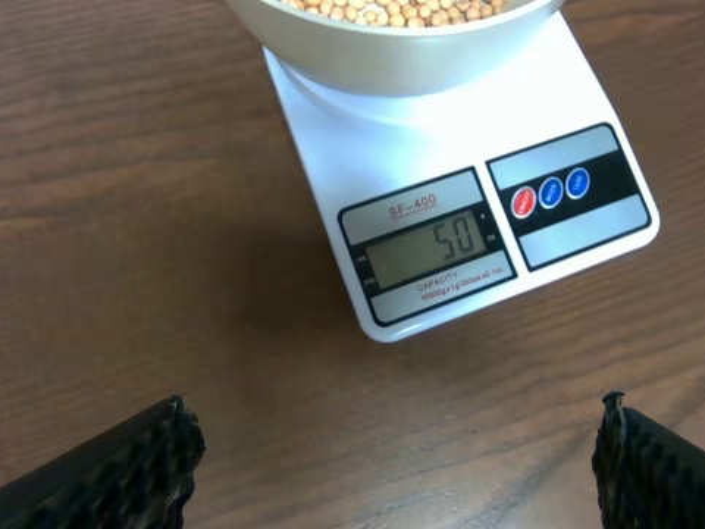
Could you estimate how much farther the point at (652, 259) is from the camera than the point at (366, 90)? No need to be exact. Answer in a sentence.
The camera's distance to the point at (652, 259) is greater than its distance to the point at (366, 90) by 4 cm.
Estimate depth: the point at (623, 108). No need to be exact. Answer in a sentence.
The point at (623, 108) sits 25 cm from the camera.
How do the point at (686, 466) and the point at (298, 108) compare, which is closer to the camera? Answer in a sentence.
Of the point at (686, 466) and the point at (298, 108), nearest the camera position is the point at (686, 466).
At what distance from the camera does the point at (71, 227) appear? No need to be exact. Answer in a sentence.
The depth of the point at (71, 227) is 24 cm.
what is distance of the point at (268, 125) to the camera
No need to be exact. Answer in a sentence.
The distance between the lens and the point at (268, 125) is 25 cm.
